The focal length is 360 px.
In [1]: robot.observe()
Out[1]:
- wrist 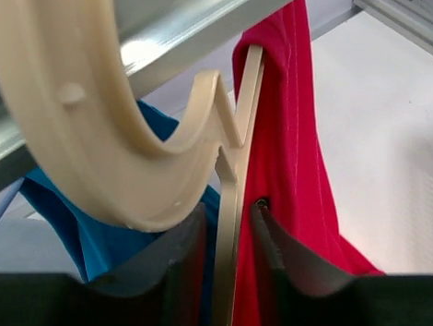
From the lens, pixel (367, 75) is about 65.0 cm away.
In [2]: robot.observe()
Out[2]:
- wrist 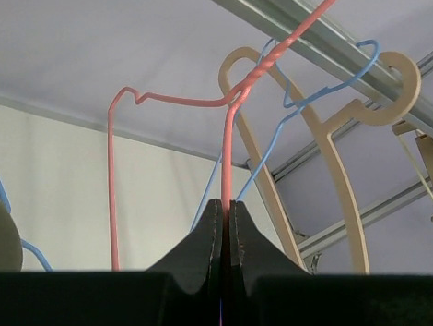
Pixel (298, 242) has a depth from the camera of 94.3 cm.
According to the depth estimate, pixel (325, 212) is 103.0 cm from the camera.
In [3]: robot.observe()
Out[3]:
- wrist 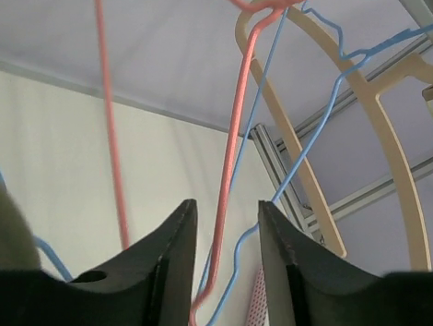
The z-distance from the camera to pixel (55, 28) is 57.8 cm.
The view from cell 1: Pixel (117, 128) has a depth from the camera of 6.6 cm.
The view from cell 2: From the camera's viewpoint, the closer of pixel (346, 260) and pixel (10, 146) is pixel (10, 146).
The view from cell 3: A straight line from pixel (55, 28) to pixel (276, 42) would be 41.2 cm long.
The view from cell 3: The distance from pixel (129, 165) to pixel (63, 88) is 18.1 cm.
